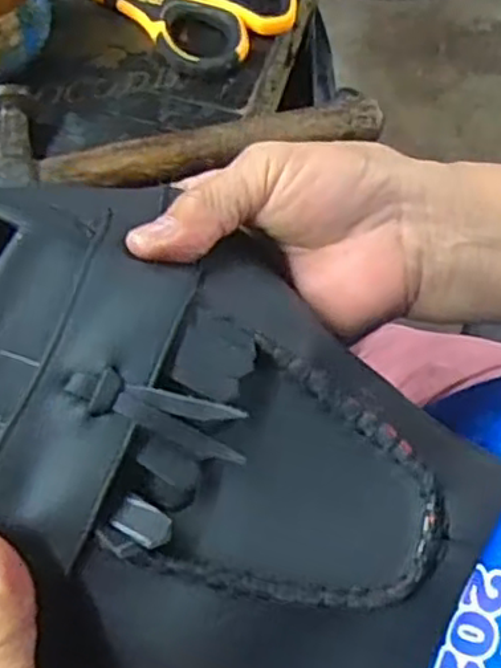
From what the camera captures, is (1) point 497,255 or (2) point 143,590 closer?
(2) point 143,590

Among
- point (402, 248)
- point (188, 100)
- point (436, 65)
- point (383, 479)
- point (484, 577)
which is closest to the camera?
point (484, 577)

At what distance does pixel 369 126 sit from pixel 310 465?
198mm

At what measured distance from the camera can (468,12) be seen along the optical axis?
57.57 inches

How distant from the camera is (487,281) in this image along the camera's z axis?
301 millimetres

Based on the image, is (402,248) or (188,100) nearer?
(402,248)

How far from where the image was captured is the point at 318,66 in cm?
71.8

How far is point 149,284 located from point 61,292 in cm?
2.7

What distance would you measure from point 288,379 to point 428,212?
0.270ft

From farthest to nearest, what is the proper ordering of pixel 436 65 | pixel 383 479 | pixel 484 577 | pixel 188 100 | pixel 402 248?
pixel 436 65, pixel 188 100, pixel 402 248, pixel 383 479, pixel 484 577

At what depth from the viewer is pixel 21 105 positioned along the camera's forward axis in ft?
1.285

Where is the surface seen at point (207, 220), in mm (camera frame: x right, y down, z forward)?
(-15, -38, 274)

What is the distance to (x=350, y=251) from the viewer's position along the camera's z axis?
28.8 cm

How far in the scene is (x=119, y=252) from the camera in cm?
26.2

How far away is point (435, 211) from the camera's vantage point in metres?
0.291

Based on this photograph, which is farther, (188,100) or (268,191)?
(188,100)

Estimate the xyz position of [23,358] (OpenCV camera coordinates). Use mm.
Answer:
(-67, 7, 238)

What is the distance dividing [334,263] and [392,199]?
3.0 cm

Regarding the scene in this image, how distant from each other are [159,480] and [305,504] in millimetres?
46

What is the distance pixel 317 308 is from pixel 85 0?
10.06 inches

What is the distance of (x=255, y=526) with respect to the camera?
0.246m

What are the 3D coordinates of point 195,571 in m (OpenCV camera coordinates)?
(-0.016, 0.068, 0.236)

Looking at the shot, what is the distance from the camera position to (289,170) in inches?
11.00
